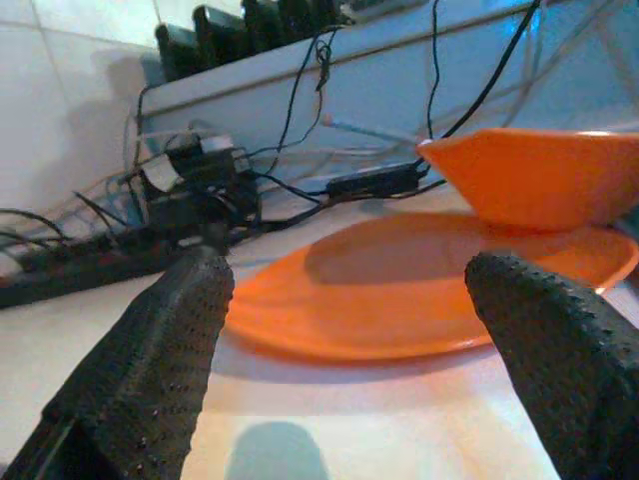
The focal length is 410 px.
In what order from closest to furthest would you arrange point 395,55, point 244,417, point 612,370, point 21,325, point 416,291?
1. point 612,370
2. point 244,417
3. point 416,291
4. point 21,325
5. point 395,55

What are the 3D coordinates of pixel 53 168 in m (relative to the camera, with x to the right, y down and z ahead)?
(-0.393, -0.112, 0.585)

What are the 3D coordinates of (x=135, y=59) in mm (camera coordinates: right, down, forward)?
(-350, -349, 750)

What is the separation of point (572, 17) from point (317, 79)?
1.098 ft

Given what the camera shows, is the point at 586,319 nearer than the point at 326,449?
Yes

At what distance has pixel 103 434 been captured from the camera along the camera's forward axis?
54 mm

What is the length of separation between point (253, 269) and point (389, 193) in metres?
0.269

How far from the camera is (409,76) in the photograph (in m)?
0.561

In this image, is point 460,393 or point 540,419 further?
point 460,393

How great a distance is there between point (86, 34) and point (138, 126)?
6.34 inches

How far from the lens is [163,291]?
7.7 centimetres

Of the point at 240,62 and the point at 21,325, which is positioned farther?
the point at 240,62

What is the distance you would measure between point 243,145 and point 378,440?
0.609 metres

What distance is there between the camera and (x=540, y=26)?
19.23 inches

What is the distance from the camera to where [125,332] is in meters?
0.067

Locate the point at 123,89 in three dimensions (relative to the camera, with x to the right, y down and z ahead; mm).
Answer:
(-356, -280, 717)

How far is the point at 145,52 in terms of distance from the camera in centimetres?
77.5

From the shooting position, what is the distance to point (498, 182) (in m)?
0.261

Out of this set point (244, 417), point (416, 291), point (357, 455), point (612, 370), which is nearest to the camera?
point (612, 370)

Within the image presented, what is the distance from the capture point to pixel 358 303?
25.0cm

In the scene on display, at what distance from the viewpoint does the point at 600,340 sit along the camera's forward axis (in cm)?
6.1

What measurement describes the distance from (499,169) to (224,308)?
0.213 m

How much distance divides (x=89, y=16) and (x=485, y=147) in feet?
2.393
